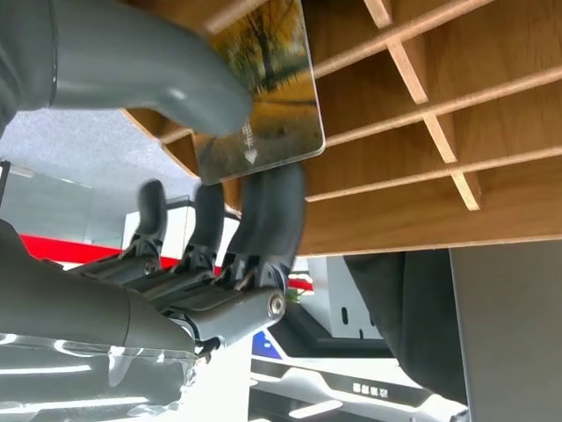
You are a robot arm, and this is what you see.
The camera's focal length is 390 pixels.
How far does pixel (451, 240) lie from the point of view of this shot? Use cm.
I'd estimate 16.1 cm.
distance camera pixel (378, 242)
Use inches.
The camera is 7.1 in from pixel (378, 242).
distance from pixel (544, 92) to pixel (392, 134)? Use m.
About 0.049 m.
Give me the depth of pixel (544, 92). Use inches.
5.0 in from the camera.
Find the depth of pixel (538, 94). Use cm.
Somewhere near 12.8 cm.
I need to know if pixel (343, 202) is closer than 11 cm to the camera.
no
